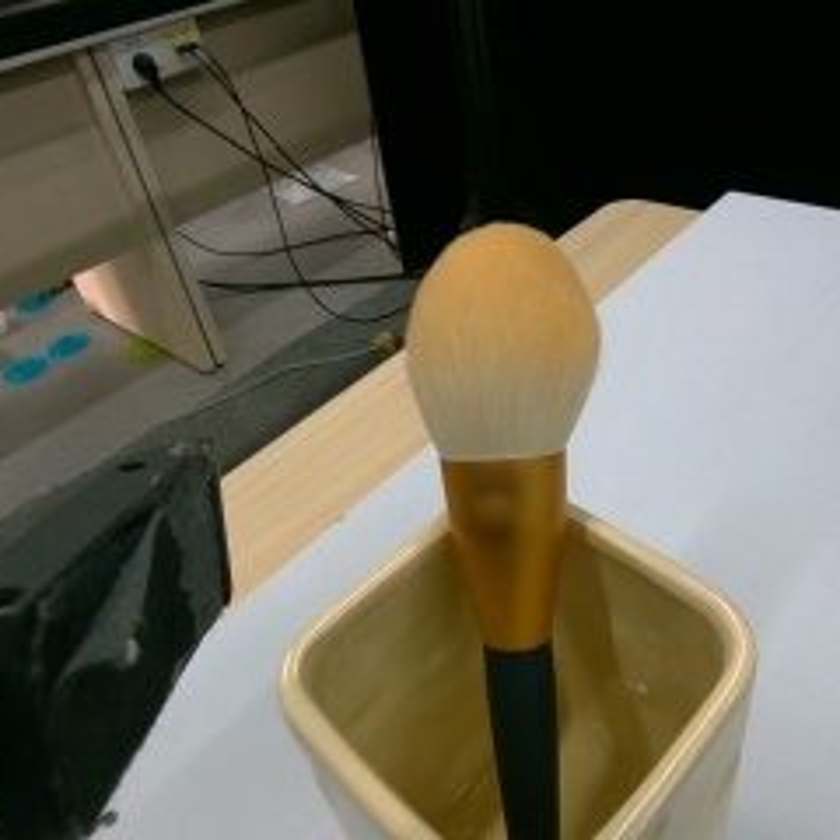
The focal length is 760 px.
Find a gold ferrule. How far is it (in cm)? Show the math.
Pixel: (505, 495)
Endpoints: (461, 556), (562, 549)
Size in pixels = √((562 − 461)² + (556 − 549)²) = 101 px
Physical size ≈ 2.4 cm
Depth = focal length × physical size ÷ size in pixels = 760 × 2.4 ÷ 101 = 18.1 cm
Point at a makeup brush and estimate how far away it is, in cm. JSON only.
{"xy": [502, 330], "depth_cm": 15.9}
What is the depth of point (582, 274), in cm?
53.3
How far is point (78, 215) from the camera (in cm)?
130.7
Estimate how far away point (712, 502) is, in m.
0.330
